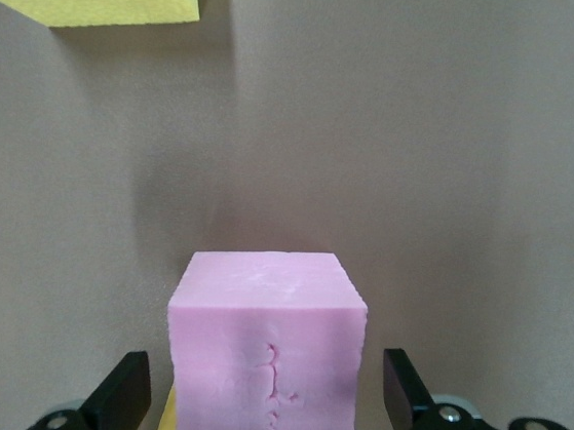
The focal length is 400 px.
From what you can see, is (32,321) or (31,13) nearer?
(31,13)

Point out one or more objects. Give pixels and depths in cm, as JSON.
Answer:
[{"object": "pink block", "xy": [265, 358], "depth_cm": 10.9}]

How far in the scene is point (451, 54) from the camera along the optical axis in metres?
0.168

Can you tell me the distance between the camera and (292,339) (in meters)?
0.108

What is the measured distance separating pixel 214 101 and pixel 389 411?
13.8 cm

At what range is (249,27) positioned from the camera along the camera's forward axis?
0.531ft

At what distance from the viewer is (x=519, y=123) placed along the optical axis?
0.176m

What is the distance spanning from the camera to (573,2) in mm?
166

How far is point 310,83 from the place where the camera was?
0.549 feet

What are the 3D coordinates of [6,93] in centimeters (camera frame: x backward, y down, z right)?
(-16.2, -4.9, -11.4)

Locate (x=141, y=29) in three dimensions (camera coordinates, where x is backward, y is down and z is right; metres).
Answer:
(-0.160, -0.075, -0.059)

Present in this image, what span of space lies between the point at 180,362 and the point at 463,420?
76mm

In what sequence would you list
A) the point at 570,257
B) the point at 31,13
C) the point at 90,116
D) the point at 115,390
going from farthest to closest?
the point at 570,257 > the point at 90,116 > the point at 31,13 > the point at 115,390

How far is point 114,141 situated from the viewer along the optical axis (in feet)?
0.550

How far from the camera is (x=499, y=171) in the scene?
0.591ft

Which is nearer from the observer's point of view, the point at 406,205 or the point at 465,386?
the point at 406,205

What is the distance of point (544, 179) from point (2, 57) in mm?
240

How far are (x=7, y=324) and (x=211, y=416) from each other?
12.1cm
